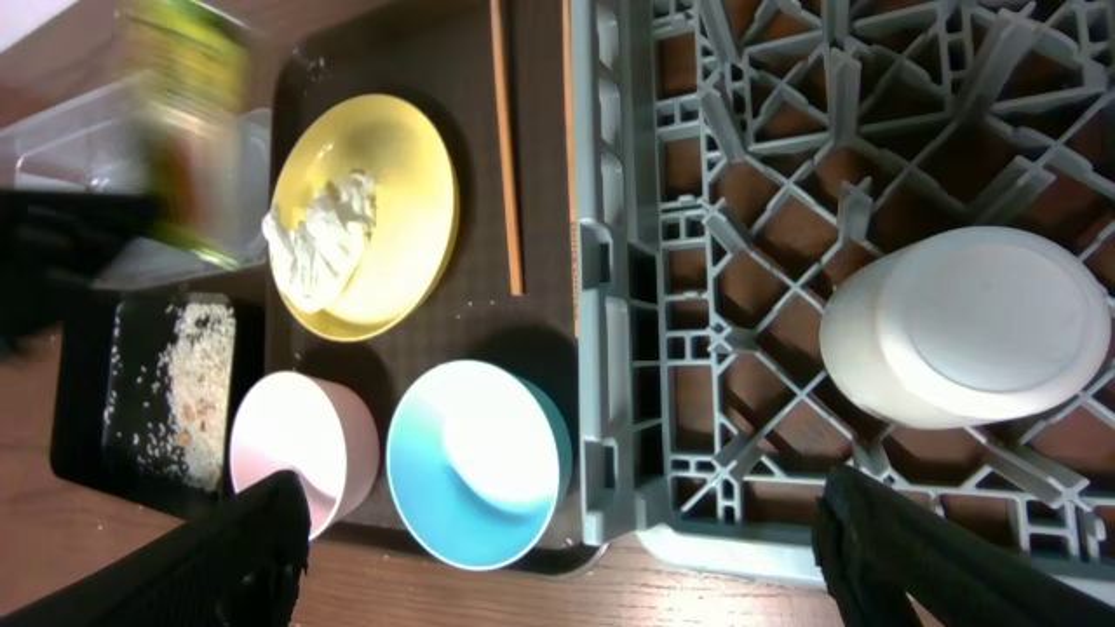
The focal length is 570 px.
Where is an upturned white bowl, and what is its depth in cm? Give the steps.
Pixel: (967, 323)
Edges: (945, 233), (983, 424)
Apparent size = sqrt((983 - 945)^2 + (424 - 233)^2) = 195 px
Actual size: about 5.8 cm
Depth = focal length * actual size / apparent size = 570 * 5.8 / 195 = 17.0 cm
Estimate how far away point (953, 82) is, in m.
0.261
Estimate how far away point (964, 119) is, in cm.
25.6
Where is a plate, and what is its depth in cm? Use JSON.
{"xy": [410, 175], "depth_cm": 41.5}
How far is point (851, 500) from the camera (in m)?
0.085
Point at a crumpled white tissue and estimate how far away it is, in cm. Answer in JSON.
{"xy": [323, 234], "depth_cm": 41.6}
